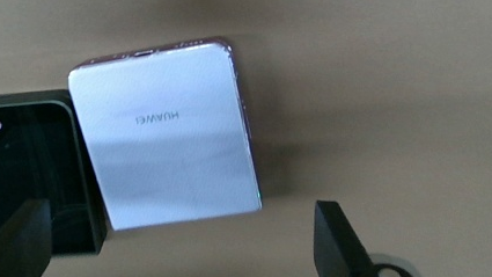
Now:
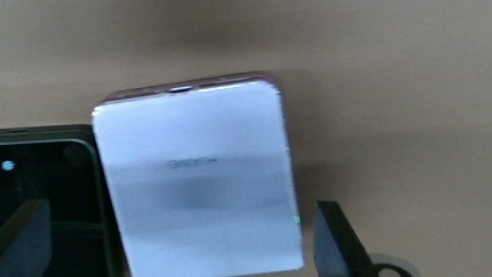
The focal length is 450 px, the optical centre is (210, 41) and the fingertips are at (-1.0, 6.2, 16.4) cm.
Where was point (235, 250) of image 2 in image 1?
[199, 196]
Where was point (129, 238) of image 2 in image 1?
[105, 187]
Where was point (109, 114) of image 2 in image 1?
[82, 77]
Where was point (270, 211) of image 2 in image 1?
[228, 159]
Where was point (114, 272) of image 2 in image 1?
[94, 221]
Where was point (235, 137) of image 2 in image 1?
[193, 94]
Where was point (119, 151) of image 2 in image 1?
[93, 109]
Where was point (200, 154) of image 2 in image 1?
[164, 110]
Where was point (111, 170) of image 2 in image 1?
[86, 126]
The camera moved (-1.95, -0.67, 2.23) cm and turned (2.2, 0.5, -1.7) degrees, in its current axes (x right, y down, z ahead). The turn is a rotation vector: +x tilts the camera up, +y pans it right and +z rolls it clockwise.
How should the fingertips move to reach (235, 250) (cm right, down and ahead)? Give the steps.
Match in image 1: (199, 196)
Lens distortion: small
Corrected for the turn = (199, 196) rotated by (-2.2, -0.5, 1.7) degrees = (190, 215)
Shift in x = 190 - 235 = -45 px
Pixels from centre = 190 - 210 = -20 px
Depth = (focal length * move right - pixels from centre * move ahead) / shift = (450 * (-1.95) - (-20) * 2.23) / (-45) = (-877.5 - (-44.6)) / (-45) = -832.9 / (-45) = 18.5 cm
Right of the camera = (x - centre x) * depth / focal length = (235 - 210) * 18.5 / 450 = 1.0 cm
Down from the camera = (y - centre y) * depth / focal length = (250 - 41) * 18.5 / 450 = 8.6 cm
Offset = (right, down, depth) - fingertips = (1.0, 8.6, 18.5) - (-1.0, 6.2, 16.4) = (2.0, 2.4, 2.1) cm
Would closing now pinch that exact spot? no
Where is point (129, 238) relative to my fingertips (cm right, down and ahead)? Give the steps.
Match in image 1: (105, 187)
Lens distortion: small
Corrected for the turn = (105, 187) rotated by (-2.2, -0.5, 1.7) degrees = (95, 203)
Shift in y = 203 - 238 = -35 px
Pixels from centre = 203 - 41 = 162 px
Depth = (focal length * move down - pixels from centre * move ahead) / shift = (450 * (-0.67) - 162 * 2.23) / (-35) = (-301.5 - 361.26) / (-35) = -662.76 / (-35) = 18.9 cm
Right of the camera = (x - centre x) * depth / focal length = (129 - 210) * 18.9 / 450 = -3.4 cm
Down from the camera = (y - centre y) * depth / focal length = (238 - 41) * 18.9 / 450 = 8.3 cm
Offset = (right, down, depth) - fingertips = (-3.4, 8.3, 18.9) - (-1.0, 6.2, 16.4) = (-2.4, 2.1, 2.5) cm
Would closing now pinch that exact spot? no
